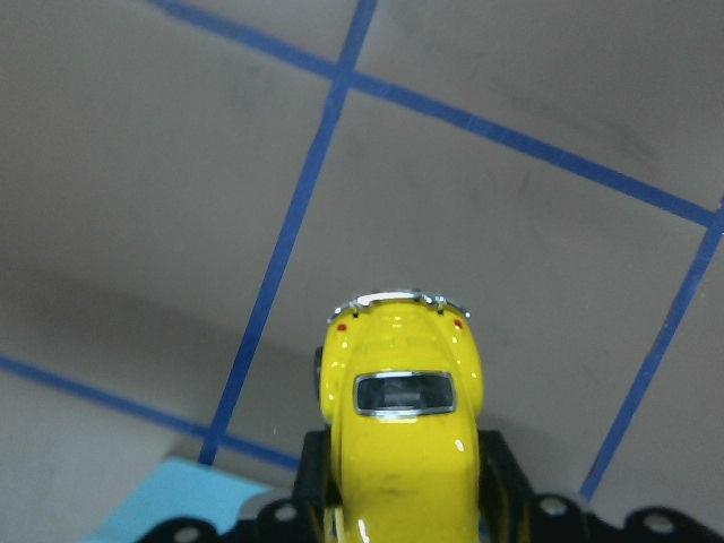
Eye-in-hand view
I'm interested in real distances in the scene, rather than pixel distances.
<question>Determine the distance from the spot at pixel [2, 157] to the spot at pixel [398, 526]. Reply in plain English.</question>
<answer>It comes to 31.3 cm.</answer>
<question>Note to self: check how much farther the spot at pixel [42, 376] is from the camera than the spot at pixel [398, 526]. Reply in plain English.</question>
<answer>It's 20.2 cm deeper.</answer>
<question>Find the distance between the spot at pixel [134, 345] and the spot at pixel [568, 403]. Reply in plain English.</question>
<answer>Approximately 27.6 cm.</answer>
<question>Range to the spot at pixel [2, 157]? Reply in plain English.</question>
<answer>Roughly 30.6 cm.</answer>
